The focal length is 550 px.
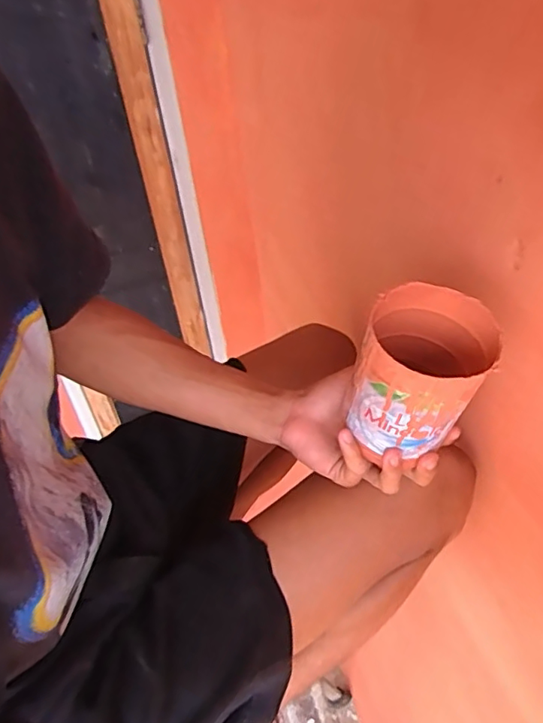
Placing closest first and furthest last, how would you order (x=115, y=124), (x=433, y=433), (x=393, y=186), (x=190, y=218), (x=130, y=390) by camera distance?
(x=433, y=433), (x=130, y=390), (x=393, y=186), (x=115, y=124), (x=190, y=218)

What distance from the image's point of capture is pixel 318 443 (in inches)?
18.57

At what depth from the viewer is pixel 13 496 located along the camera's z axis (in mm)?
270

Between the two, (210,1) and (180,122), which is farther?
(180,122)

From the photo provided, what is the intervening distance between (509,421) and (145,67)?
1048mm

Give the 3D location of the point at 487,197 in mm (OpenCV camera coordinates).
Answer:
(166, -126, 422)

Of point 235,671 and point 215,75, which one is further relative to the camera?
point 215,75

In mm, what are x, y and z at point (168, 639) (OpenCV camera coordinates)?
(-82, 222, 438)

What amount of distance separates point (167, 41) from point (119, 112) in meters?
0.172

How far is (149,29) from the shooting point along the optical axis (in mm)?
1104

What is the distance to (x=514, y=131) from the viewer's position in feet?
1.220

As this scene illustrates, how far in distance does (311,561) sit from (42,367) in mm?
259

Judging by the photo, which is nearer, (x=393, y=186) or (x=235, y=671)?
(x=235, y=671)

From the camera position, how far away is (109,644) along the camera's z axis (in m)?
0.429

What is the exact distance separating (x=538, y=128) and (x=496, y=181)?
0.059 m

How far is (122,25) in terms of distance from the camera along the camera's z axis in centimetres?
108.2

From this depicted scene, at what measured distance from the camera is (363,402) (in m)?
0.395

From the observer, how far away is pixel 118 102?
116.6cm

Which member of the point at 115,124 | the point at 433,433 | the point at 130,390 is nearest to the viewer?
the point at 433,433

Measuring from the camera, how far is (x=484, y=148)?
40.8 centimetres

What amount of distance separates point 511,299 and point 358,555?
0.239 m

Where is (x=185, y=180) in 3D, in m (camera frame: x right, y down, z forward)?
(-0.207, -0.438, 1.326)

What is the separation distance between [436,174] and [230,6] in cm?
80.0
